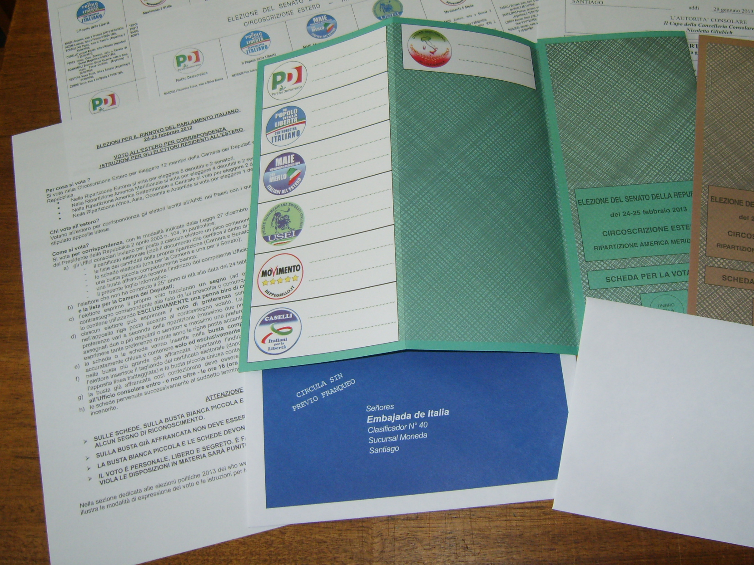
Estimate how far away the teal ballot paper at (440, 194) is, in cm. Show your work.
Endpoints: (253, 188), (692, 188)
Real size ≈ 27.5 cm
Size in the image = 692 − 253 = 439 px
Focal length ≈ 940 px
Distance = focal length × real size ÷ size in the image = 940 × 27.5 ÷ 439 = 58.9 cm
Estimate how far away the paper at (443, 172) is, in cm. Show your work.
Endpoints: (254, 192), (693, 192)
Real size ≈ 27.5 cm
Size in the image = 693 − 254 = 439 px
Distance = focal length × real size ÷ size in the image = 940 × 27.5 ÷ 439 = 58.9 cm
